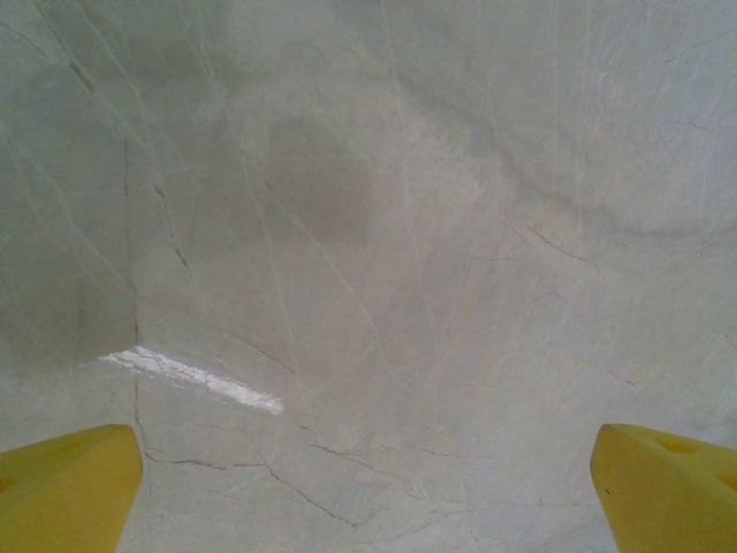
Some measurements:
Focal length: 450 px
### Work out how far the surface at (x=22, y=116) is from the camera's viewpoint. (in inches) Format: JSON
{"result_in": 3.1}

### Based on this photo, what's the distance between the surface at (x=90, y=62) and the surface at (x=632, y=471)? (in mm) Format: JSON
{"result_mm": 122}

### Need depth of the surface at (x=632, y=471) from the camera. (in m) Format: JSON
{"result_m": 0.081}

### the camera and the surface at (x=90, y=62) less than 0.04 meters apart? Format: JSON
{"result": false}

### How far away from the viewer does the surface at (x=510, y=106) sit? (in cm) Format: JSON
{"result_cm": 11.7}

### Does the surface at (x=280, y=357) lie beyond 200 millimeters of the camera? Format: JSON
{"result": false}

